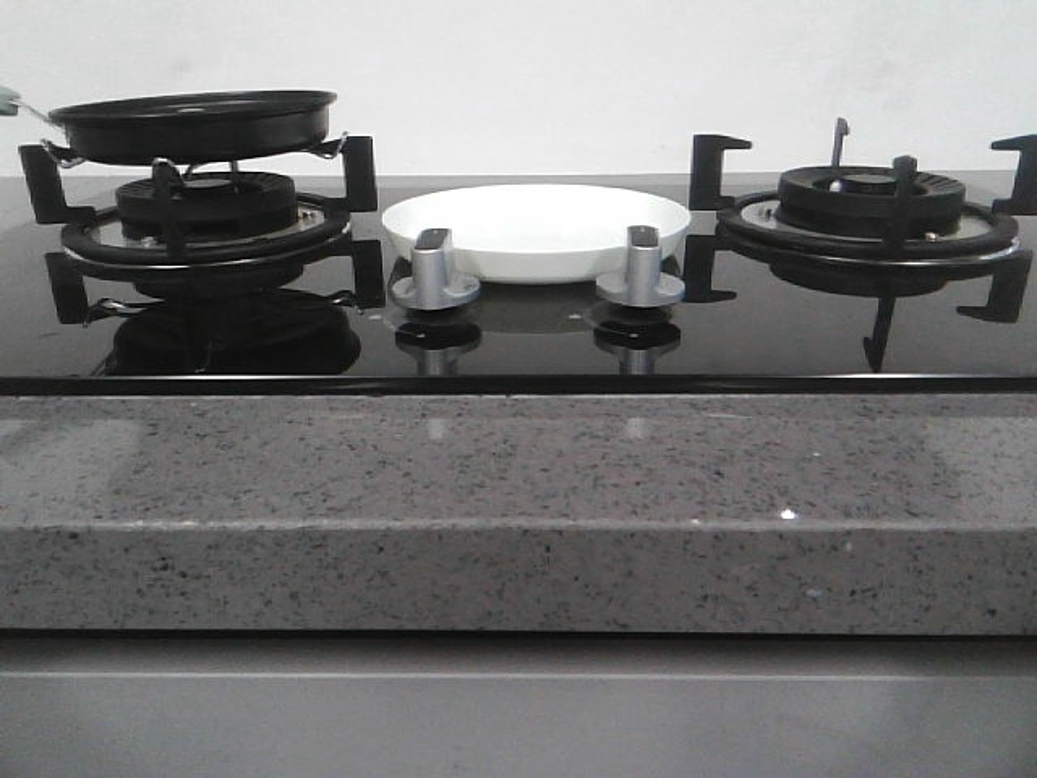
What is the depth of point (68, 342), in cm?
86.4
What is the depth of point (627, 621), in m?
0.24
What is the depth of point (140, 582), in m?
0.24
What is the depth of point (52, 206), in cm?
51.1
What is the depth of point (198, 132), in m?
0.43
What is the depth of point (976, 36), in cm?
73.6
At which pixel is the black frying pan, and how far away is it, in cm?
(227, 127), 43.2 cm
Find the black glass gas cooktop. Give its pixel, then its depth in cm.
(436, 333), 36.0 cm
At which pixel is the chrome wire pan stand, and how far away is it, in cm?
(64, 154), 50.3 cm
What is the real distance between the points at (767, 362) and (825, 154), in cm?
21.5
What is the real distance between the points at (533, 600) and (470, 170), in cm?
61.4
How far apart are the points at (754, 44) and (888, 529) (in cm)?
63.3
